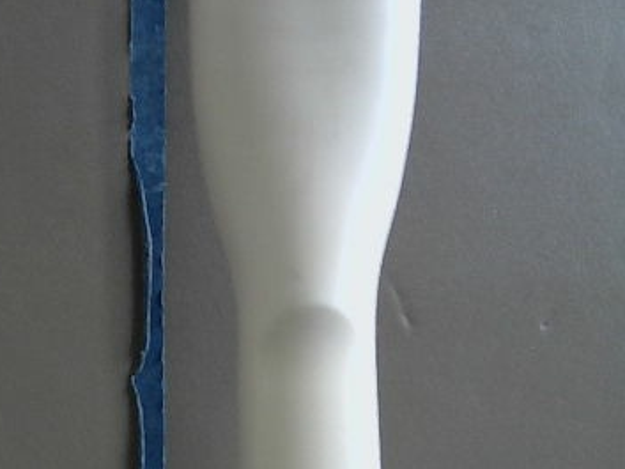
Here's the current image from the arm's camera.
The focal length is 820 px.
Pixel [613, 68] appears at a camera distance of 10.3 inches.
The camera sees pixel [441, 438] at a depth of 10.1 inches.
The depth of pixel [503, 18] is 10.0 inches.
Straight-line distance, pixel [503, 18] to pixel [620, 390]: 4.8 inches.
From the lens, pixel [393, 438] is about 10.0 inches away.
